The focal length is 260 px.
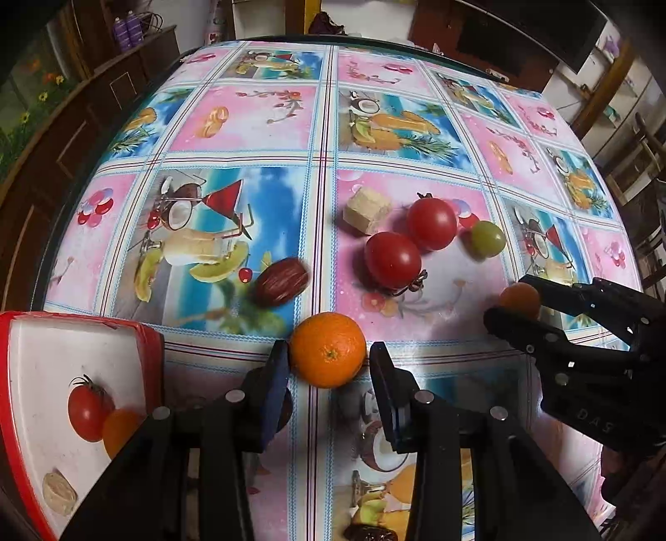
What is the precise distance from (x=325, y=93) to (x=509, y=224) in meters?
0.218

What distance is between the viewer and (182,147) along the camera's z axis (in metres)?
0.169

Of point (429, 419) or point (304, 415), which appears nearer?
point (429, 419)

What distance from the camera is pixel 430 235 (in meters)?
0.135

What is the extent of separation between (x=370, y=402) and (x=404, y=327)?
0.145ft

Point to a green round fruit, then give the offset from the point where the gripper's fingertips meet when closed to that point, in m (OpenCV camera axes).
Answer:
(488, 238), offset (0.102, -0.062, 0.011)

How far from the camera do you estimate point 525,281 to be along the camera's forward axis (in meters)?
0.138

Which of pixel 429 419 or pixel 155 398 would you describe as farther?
pixel 155 398

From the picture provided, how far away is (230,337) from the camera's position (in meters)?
0.127

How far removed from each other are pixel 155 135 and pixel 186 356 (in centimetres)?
20.6

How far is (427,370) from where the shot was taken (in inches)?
5.02

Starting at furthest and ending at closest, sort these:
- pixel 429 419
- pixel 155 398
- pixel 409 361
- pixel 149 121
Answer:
pixel 149 121
pixel 409 361
pixel 155 398
pixel 429 419

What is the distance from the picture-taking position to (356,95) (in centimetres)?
21.7

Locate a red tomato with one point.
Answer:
(88, 410)

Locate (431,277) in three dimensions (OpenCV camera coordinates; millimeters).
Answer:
(61, -3, 147)

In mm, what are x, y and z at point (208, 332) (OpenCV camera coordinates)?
(-66, 28, 126)

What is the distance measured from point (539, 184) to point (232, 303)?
1.041 ft

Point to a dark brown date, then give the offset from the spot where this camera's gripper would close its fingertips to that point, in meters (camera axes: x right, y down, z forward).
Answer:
(282,282), offset (-0.023, -0.034, -0.006)

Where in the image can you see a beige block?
(366, 210)

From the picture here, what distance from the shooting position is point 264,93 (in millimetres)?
210

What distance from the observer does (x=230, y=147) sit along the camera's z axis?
0.573 feet
